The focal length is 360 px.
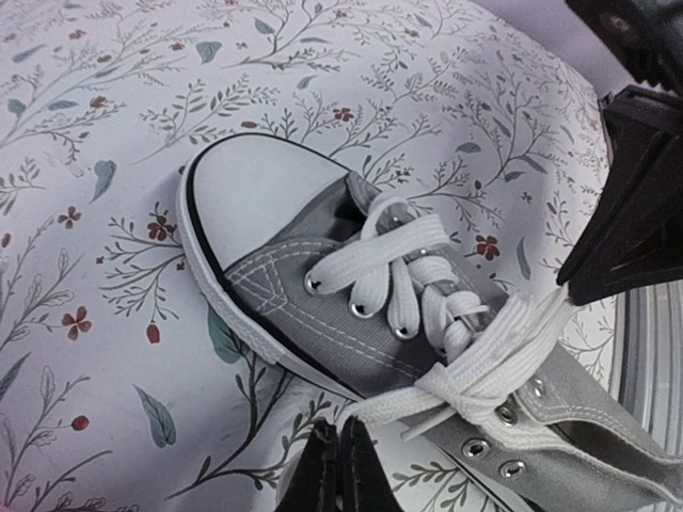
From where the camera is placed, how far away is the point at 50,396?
0.11 metres

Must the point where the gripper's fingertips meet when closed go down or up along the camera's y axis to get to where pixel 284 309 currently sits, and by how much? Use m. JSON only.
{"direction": "up", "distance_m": 0.033}

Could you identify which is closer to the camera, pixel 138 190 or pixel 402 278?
pixel 402 278

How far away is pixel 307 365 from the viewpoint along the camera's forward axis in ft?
0.40

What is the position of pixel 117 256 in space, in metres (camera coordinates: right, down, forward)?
(-0.099, 0.003, 0.143)

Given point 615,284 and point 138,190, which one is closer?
point 615,284

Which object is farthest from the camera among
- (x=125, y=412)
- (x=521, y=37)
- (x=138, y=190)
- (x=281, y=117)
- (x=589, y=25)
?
(x=521, y=37)

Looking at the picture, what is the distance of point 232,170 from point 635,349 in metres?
0.29

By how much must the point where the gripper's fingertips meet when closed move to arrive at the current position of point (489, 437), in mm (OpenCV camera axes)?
(45, 5, 0)

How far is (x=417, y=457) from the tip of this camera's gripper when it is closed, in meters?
0.06

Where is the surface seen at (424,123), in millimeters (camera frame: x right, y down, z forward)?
(61, -91, 243)

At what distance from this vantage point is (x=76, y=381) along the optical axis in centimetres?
11.3

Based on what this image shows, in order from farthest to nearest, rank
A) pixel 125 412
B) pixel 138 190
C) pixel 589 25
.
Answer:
pixel 138 190 > pixel 125 412 > pixel 589 25

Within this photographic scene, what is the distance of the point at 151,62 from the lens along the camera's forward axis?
0.684ft

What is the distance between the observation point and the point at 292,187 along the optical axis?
0.13 meters

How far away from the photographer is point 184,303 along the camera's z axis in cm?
14.2

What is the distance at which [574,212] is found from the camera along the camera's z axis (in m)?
0.25

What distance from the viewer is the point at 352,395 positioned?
123mm

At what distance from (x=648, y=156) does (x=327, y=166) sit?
133mm

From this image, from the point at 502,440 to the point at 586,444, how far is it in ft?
0.15

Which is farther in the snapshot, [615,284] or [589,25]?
[615,284]

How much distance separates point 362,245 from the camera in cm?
10.9

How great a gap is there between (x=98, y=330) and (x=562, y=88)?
52.9 cm

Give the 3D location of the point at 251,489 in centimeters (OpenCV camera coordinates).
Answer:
(-3.3, 8.9, 11.4)

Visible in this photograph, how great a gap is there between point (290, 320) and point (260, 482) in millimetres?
67

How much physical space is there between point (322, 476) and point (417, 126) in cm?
22.6

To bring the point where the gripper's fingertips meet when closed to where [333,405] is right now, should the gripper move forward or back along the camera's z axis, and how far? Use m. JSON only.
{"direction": "forward", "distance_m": 0.045}
